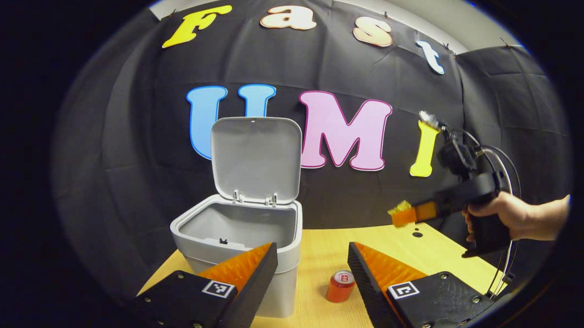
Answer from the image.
(1) distance camera the spot at (429, 76)
a: 400.9 centimetres
b: 104.4 centimetres
c: 53.3 centimetres
d: 204.6 centimetres
Solution: c
(2) So which is further, the spot at (231, 167) or the spot at (250, 96)?
a: the spot at (250, 96)
b: the spot at (231, 167)
Solution: a
(3) Tell me the distance from the viewpoint to the spot at (384, 239).
a: 118.7 centimetres
b: 467.7 centimetres
c: 235.7 centimetres
d: 59.8 centimetres
Solution: d
(4) In this picture, how far from the camera is the spot at (328, 232)?
a: 423.7 centimetres
b: 230.9 centimetres
c: 68.5 centimetres
d: 125.8 centimetres
Solution: c
(5) Find out if the spot at (306, 231) is farther than 100 centimetres from the camera
a: Yes
b: No
Solution: b
(6) how far away is the spot at (372, 199) from the camera in this shot
a: 32.6 centimetres
b: 65.9 centimetres
Solution: b
